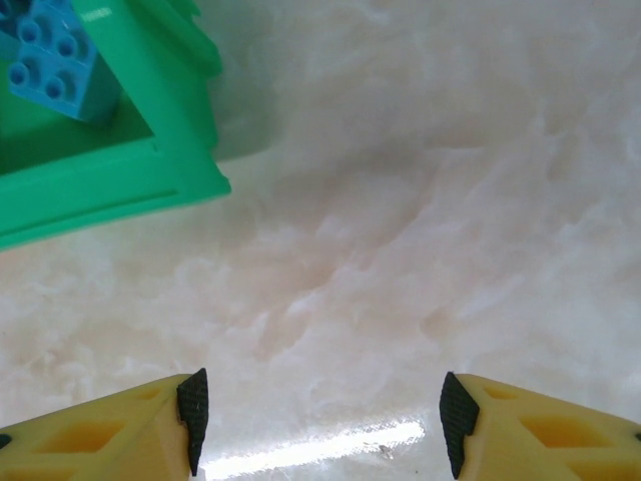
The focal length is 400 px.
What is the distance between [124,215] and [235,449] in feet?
0.366

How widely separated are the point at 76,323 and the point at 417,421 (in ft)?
0.522

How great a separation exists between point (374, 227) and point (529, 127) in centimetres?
6.9

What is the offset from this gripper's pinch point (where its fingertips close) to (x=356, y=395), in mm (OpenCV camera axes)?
(14, 27, 71)

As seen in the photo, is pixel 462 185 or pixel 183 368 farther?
pixel 183 368

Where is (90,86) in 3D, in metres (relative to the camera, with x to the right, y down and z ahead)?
(-0.090, -0.062, 0.153)

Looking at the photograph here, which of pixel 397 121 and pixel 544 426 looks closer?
pixel 544 426

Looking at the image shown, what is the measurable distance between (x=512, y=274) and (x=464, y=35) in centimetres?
9.3

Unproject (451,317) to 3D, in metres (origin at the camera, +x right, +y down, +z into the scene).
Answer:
(0.052, 0.029, 0.156)

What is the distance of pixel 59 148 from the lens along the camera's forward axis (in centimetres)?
17.5

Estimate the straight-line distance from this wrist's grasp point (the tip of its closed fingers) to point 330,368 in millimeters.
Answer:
74

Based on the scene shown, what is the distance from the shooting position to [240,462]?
0.174 m

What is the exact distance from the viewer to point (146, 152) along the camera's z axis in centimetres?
12.4

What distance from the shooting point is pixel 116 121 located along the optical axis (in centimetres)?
17.0

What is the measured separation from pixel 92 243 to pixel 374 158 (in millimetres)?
131

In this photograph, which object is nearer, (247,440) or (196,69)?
(196,69)

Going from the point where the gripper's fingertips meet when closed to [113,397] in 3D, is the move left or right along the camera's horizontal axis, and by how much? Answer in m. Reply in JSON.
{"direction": "left", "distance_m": 0.041}

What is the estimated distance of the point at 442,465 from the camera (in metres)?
0.160

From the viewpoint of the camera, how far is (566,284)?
0.149 metres

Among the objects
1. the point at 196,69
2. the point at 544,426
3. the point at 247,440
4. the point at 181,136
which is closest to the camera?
the point at 544,426

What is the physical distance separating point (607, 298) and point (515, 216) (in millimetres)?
46

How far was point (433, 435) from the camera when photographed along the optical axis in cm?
16.0

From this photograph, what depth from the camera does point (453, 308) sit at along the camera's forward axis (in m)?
0.156

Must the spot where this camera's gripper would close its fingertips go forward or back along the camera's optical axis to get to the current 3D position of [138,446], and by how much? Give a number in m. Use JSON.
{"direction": "back", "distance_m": 0.031}

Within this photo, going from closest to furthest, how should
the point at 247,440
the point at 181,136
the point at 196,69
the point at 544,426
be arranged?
the point at 544,426 < the point at 181,136 < the point at 196,69 < the point at 247,440

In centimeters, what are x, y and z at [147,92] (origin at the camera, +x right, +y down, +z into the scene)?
(-4.8, -4.2, 10.8)

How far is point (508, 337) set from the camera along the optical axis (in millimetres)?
153
